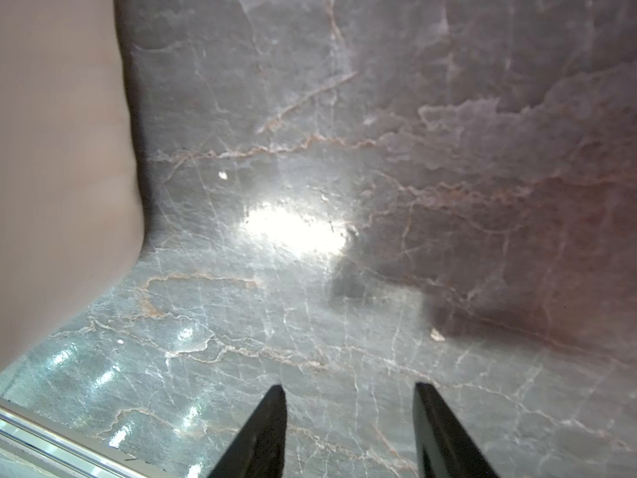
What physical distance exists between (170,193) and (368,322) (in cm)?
9.1

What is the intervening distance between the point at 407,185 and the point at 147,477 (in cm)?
29.6

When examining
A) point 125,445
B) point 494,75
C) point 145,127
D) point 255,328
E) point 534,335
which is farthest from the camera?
point 125,445

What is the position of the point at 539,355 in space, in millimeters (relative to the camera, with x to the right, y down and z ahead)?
(77, 38, 95)

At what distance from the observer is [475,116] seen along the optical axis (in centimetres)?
7.5

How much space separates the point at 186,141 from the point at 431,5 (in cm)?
8.7

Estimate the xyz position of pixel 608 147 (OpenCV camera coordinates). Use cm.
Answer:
(7.4, -2.2, 6.7)

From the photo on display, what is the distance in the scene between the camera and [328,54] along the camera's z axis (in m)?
0.082

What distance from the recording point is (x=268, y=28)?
85 mm

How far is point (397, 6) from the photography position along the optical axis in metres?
0.072

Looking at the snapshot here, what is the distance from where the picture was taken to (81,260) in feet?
0.327

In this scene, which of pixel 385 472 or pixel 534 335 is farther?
pixel 385 472

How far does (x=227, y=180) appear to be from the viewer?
0.111 m

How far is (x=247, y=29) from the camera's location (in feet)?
0.288

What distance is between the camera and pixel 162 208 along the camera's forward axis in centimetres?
12.7

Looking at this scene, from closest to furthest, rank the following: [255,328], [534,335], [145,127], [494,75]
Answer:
[494,75], [534,335], [145,127], [255,328]

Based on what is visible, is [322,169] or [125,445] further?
[125,445]

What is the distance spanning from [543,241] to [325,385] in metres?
0.105

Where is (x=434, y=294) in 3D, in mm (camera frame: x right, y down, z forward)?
(41, 18, 100)

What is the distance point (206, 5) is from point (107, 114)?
4.4cm

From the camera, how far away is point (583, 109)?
0.066 meters

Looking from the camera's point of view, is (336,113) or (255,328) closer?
(336,113)

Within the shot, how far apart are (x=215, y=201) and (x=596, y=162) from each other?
0.121 meters
